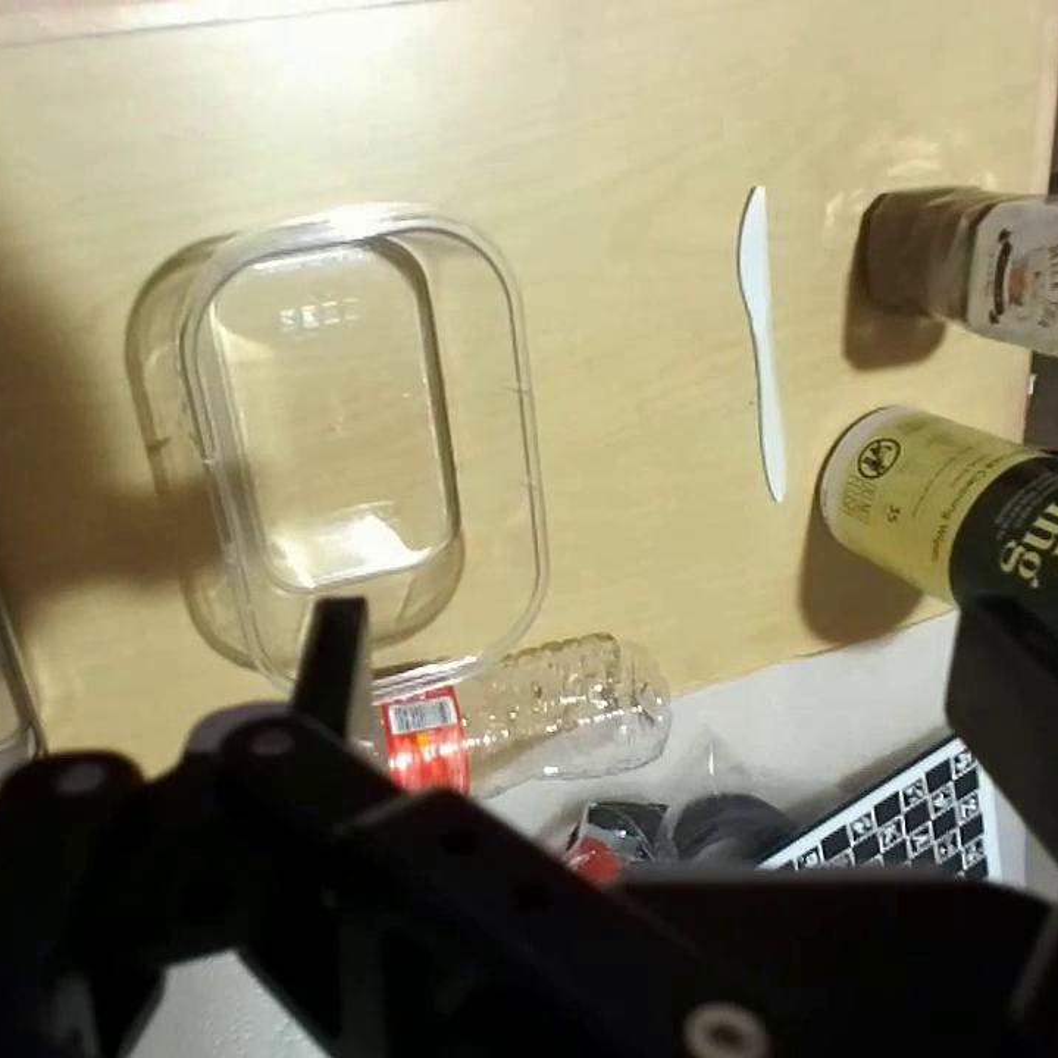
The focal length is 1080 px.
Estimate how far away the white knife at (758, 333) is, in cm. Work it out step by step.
True size ≈ 15.4 cm
Opposite edges: (748, 198), (772, 495)
Size in the image = √((772 − 748)² + (495 − 198)²) = 298 px
Depth = focal length × true size / size in the image = 1080 × 15.4 / 298 = 55.8 cm
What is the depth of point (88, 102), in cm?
41.1
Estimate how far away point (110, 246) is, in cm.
43.1
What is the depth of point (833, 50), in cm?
49.9
